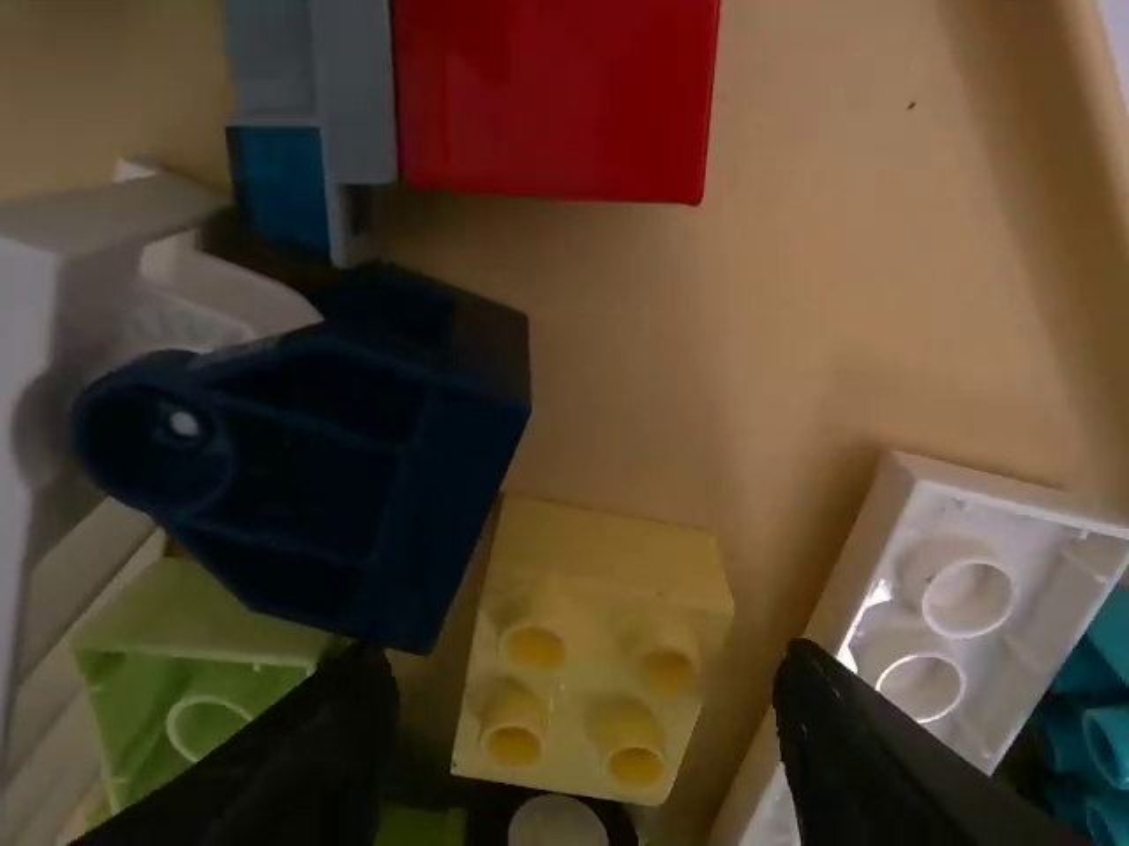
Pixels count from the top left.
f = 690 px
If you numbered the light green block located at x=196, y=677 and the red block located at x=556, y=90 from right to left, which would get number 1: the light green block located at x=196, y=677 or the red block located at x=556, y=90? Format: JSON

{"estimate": "the red block"}

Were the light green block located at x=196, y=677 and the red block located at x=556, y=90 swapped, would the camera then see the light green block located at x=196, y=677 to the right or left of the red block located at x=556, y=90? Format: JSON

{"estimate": "right"}

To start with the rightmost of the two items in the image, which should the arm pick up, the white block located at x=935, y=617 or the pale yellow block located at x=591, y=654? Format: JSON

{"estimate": "the white block"}

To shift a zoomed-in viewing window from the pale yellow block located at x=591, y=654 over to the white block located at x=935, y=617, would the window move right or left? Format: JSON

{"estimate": "right"}

